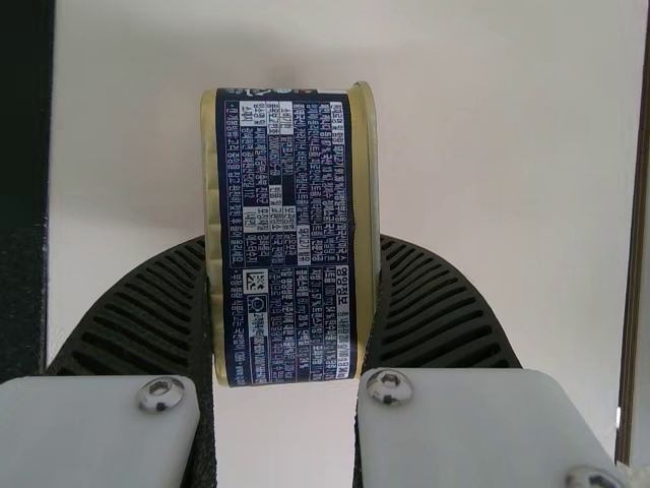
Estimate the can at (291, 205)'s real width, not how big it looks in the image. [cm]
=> 5
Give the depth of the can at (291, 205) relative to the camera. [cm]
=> 10
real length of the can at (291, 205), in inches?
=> 3
